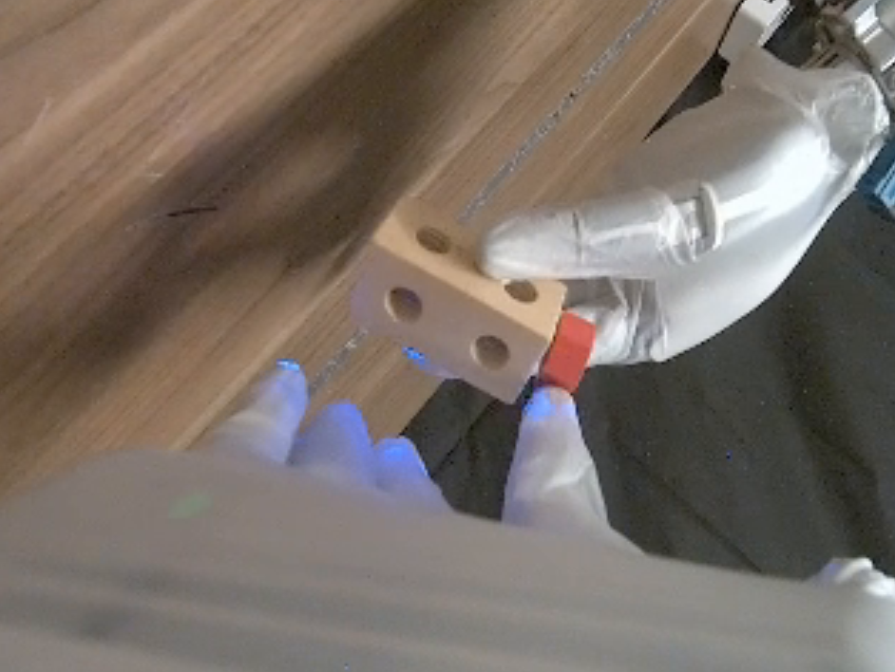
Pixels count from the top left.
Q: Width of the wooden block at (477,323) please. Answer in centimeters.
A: About 3.4 cm.
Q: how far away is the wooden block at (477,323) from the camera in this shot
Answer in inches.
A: Maybe 8.4 in.
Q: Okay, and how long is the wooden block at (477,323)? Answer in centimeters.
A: Approximately 6.5 cm.
